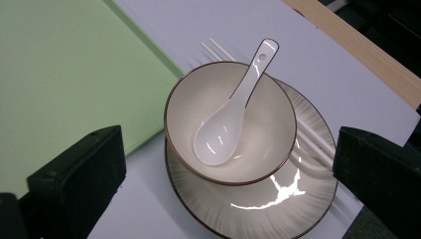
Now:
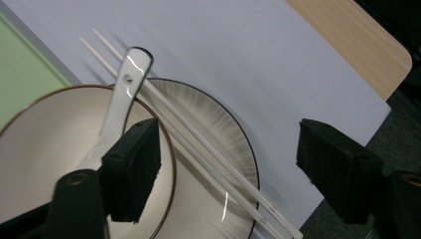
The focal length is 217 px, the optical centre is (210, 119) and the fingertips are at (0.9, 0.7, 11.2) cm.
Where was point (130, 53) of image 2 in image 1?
[266, 40]
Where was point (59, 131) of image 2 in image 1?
[195, 97]
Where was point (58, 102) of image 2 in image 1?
[205, 72]
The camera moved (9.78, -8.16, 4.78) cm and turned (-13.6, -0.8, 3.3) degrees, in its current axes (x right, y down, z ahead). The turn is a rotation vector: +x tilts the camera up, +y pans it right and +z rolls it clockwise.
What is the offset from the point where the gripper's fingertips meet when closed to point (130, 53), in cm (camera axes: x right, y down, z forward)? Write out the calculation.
Match in image 1: (266, 40)
Lens distortion: small
Without the rotation = (266, 40) rotated by (13.6, 0.8, -3.3) degrees = (270, -29)
Disparity in x = 270 - 130 = 140 px
Pixels from centre = 270 - 210 = 60 px
Depth = (focal length * move right - pixels from centre * move ahead) / disparity = (217 * 9.78 - 60 * 4.78) / 140 = (2122.26 - 286.8) / 140 = 1835.46 / 140 = 13.1 cm
Right of the camera = (x - centre x) * depth / focal length = (130 - 210) * 13.1 / 217 = -4.8 cm
Down from the camera = (y - centre y) * depth / focal length = (53 - 119) * 13.1 / 217 = -4.0 cm
From the fingertips = (right, down, depth) - fingertips = (-4.8, -4.0, 13.1) - (0.9, 0.7, 11.2) = (-5.7, -4.7, 1.9) cm
Between the fingers? no
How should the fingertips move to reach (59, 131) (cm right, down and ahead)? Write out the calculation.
Match in image 1: (195, 97)
Lens distortion: small
Without the rotation = (195, 97) rotated by (13.6, 0.8, -3.3) degrees = (194, 44)
Disparity in x = 194 - 59 = 135 px
Pixels from centre = 194 - 210 = -16 px
Depth = (focal length * move right - pixels from centre * move ahead) / disparity = (217 * 9.78 - (-16) * 4.78) / 135 = (2122.26 - (-76.48)) / 135 = 2198.74 / 135 = 16.3 cm
Right of the camera ≈ -11.5 cm
Down from the camera ≈ 1.0 cm
From the fingertips = (right, down, depth) - fingertips = (-11.5, 1.0, 16.3) - (0.9, 0.7, 11.2) = (-12.4, 0.3, 5.1) cm
Between the fingers? no
